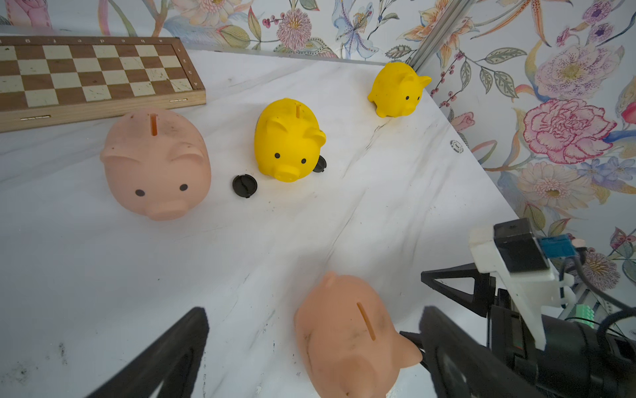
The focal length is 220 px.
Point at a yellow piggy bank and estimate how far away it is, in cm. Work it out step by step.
Location: (290, 138)
Edges: (274, 177), (302, 103)
Size in pixels = sqrt((302 - 274)^2 + (177 - 103)^2) = 79 px
Actual size: about 10.5 cm
Distance = focal length * actual size / size in pixels = 220 * 10.5 / 79 = 29.2 cm
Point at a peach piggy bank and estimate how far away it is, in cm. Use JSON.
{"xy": [155, 159], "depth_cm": 21.0}
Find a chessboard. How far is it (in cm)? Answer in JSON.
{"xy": [69, 79], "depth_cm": 28.7}
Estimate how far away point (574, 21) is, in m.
0.480
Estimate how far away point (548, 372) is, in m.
0.170
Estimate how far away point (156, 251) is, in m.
0.261
